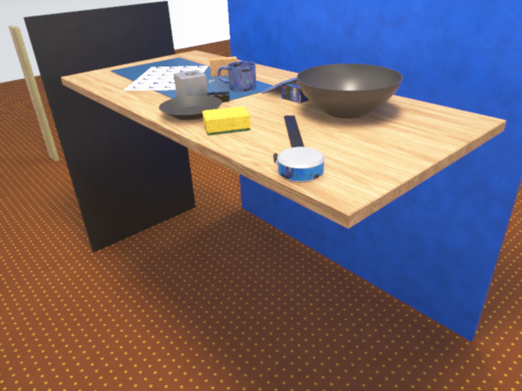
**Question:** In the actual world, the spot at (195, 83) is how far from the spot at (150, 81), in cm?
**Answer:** 29.0

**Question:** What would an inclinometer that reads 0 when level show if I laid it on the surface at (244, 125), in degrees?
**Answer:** 89

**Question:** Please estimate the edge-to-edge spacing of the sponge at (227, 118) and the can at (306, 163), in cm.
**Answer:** 19.9

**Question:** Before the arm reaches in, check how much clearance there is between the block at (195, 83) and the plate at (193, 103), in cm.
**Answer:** 1.5

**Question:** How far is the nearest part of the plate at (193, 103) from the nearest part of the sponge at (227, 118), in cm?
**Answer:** 2.1

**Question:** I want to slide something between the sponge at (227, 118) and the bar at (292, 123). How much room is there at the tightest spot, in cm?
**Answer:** 8.3

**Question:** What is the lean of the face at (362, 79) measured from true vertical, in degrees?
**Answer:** 36

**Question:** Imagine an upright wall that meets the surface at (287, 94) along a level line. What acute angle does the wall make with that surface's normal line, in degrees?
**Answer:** 90

